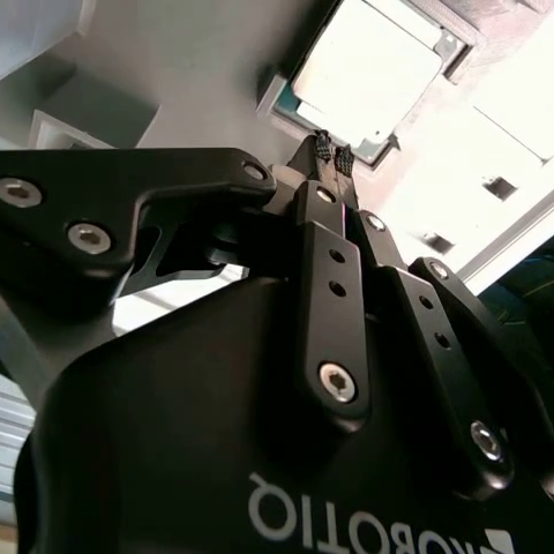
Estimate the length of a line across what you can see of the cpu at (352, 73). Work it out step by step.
Actual size ≈ 4.3 cm
Edges: (314, 46), (407, 112)
Size in pixels = √((407 − 314)² + (112 − 46)²) = 114 px
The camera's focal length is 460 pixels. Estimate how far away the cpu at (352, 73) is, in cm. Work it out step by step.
Distance = focal length × actual size / size in pixels = 460 × 4.3 / 114 = 17.4 cm
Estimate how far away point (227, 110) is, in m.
0.188
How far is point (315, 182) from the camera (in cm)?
13.3
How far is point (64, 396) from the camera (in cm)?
6.1
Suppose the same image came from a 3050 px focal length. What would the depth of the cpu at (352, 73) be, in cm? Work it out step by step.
Distance = focal length × actual size / size in pixels = 3050 × 4.3 / 114 = 115.0 cm
